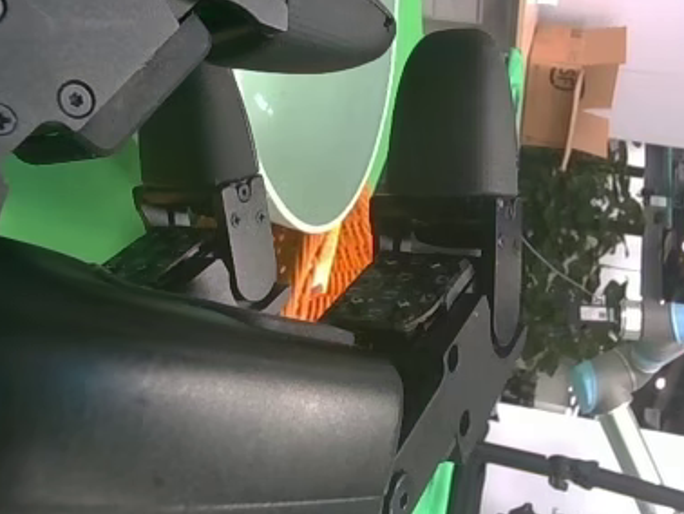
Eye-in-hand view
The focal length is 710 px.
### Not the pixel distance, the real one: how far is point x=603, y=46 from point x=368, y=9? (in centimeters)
~232.0 cm

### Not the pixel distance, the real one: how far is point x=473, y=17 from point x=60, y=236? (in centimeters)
~204.7 cm

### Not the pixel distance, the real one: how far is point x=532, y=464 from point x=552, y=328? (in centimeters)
~287.0 cm

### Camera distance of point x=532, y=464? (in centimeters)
~82.9 cm

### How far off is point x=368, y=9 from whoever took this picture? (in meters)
~0.123 m

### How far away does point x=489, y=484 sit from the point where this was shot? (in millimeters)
~1555 mm

